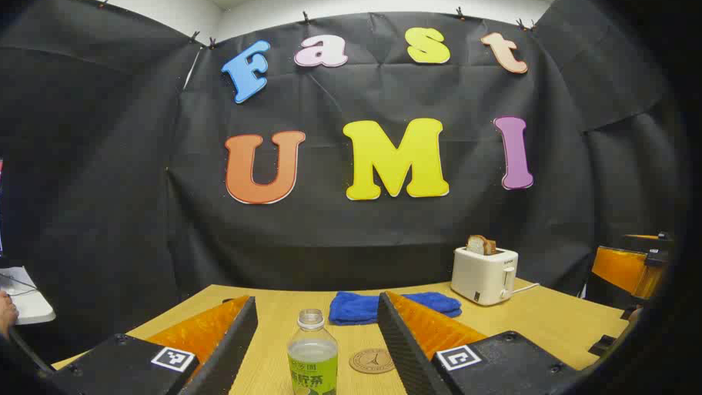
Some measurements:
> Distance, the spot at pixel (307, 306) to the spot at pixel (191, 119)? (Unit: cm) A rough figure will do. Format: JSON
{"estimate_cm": 90}
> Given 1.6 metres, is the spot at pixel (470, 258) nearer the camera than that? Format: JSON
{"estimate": true}
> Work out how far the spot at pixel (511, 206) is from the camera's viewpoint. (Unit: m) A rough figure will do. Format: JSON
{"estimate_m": 0.78}
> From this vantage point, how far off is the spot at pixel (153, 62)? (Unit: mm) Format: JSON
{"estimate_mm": 636}
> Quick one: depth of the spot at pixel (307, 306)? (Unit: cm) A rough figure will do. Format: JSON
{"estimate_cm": 63}
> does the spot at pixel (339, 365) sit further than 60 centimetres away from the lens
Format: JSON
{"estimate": false}
